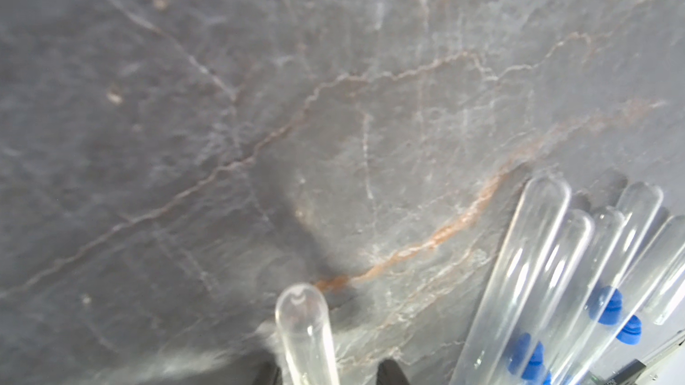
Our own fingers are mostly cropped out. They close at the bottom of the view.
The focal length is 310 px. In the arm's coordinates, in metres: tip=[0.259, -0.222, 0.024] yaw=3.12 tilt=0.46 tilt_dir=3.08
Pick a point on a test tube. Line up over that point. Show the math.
Test tube: at (303, 311)
Where the gripper would land: (318, 368)
Error right in the image ~ -0.005 m
Error up in the image ~ 0.025 m
Image right, in the arm's axes = (cos(yaw), sin(yaw)) = (cos(3.12), sin(3.12)) = (-1.000, 0.022)
Image up, in the arm's axes = (-sin(yaw), cos(yaw)) = (-0.022, -1.000)
Move = error right * image right + error up * image up = -0.005 * (-1.000, 0.022) + 0.025 * (-0.022, -1.000) = (0.004, -0.025) m
New position = tip + move = (0.259, -0.222) + (0.004, -0.025) = (0.263, -0.247) m
Length of the move = sqrt(0.004**2 + (-0.025)**2) = 0.025 m
Lined up before the move (within 0.02 m)? 0.025 >= 0.02, so no
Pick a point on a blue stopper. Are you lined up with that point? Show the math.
Blue stopper: at (629, 336)
Where the gripper would land: (318, 368)
Error right in the image ~ 0.265 m
Error up in the image ~ -0.111 m, ignoring height (the point only appears above the landing spot because of the viewpoint)
Image right, in the arm's axes = (cos(yaw), sin(yaw)) = (cos(3.12), sin(3.12)) = (-1.000, 0.022)
Image up, in the arm's axes = (-sin(yaw), cos(yaw)) = (-0.022, -1.000)
Move = error right * image right + error up * image up = 0.265 * (-1.000, 0.022) + (-0.111) * (-0.022, -1.000) = (-0.263, 0.117) m
New position = tip + move = (0.259, -0.222) + (-0.263, 0.117) = (-0.004, -0.105) m
Length of the move = sqrt((-0.263)**2 + 0.117**2) = 0.288 m
Lined up (within 0.02 m)? 0.288 >= 0.02, so no
